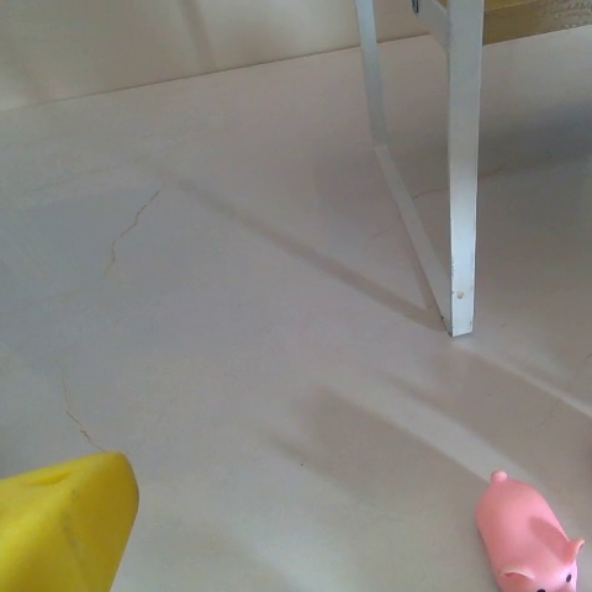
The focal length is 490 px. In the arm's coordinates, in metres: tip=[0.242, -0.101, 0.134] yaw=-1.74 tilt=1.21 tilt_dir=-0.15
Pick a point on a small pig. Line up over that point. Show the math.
Small pig: pixel (530, 549)
Going straight down, the gripper lands: below the picture
Gap right in the picture ≈ 0.047 m
Gap up in the picture ≈ 0.013 m
Picture right, in the arm's axes = (cos(yaw), sin(yaw)) = (cos(-1.74), sin(-1.74)) = (-0.168, -0.986)
Picture up, in the arm's axes = (-sin(yaw), cos(yaw)) = (0.986, -0.168)
Move = gap right × picture right + gap up × picture up = 0.047 × (-0.168, -0.986) + 0.013 × (0.986, -0.168) = (0.005, -0.049) m
Target = tip + move = (0.242, -0.101) + (0.005, -0.049) = (0.247, -0.150) m
Distance to move = √(0.005² + (-0.049)²) = 0.049 m
Lined up already (within 0.02 m)? 0.049 ≥ 0.02, so no
